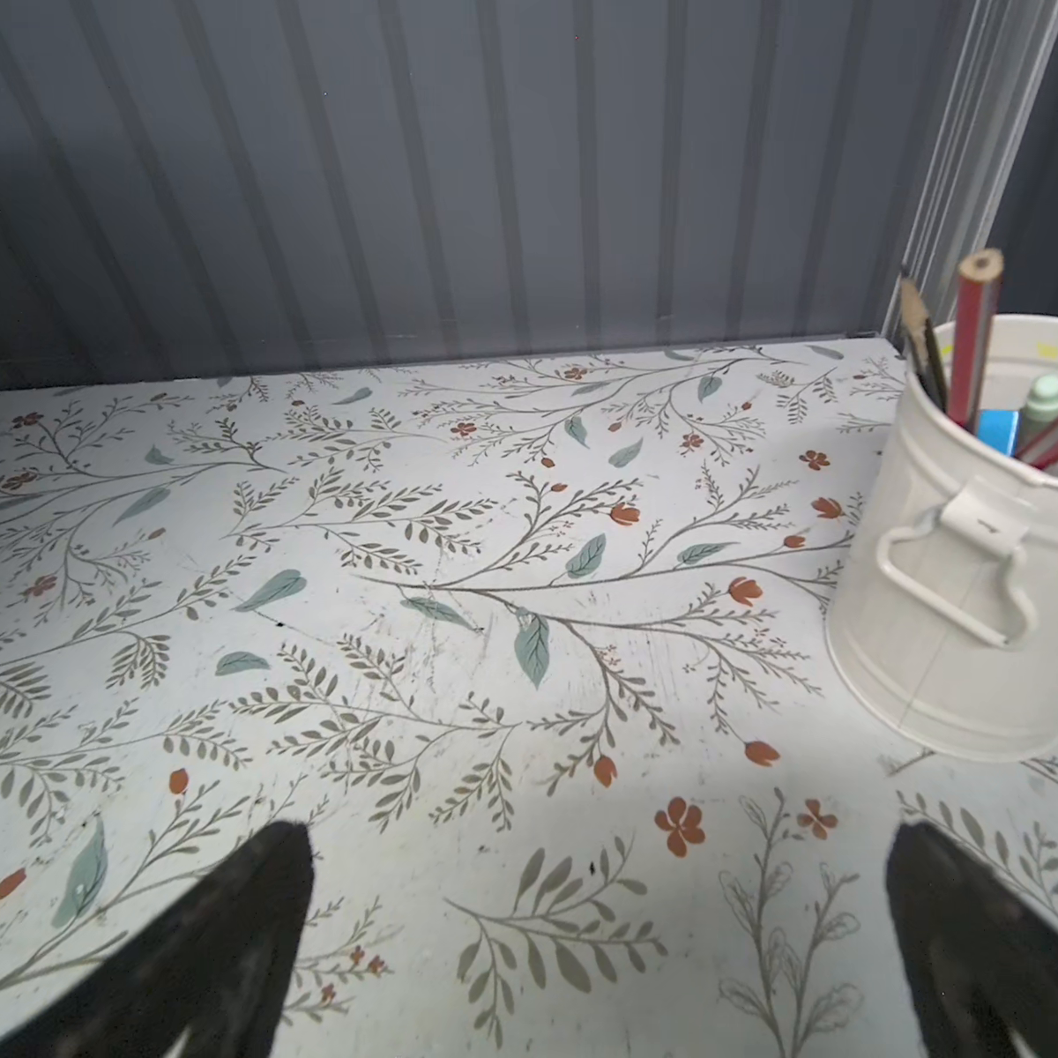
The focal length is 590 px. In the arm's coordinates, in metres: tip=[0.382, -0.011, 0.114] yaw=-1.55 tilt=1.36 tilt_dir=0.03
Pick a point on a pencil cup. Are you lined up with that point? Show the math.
Pencil cup: at (1004, 588)
Spot straight below the gripper: (600, 1037)
Error right in the picture ≈ 0.110 m
Error up in the picture ≈ 0.071 m
Picture right, in the arm's axes = (cos(yaw), sin(yaw)) = (cos(-1.55), sin(-1.55)) = (0.021, -1.000)
Picture up, in the arm's axes = (-sin(yaw), cos(yaw)) = (1.000, 0.021)
Move = error right × picture right + error up × picture up = 0.110 × (0.021, -1.000) + 0.071 × (1.000, 0.021) = (0.073, -0.109) m
New position = tip + move = (0.382, -0.011) + (0.073, -0.109) = (0.455, -0.120) m
Length of the move = √(0.073² + (-0.109)²) = 0.131 m
Lined up (within 0.02 m)? 0.131 ≥ 0.02, so no
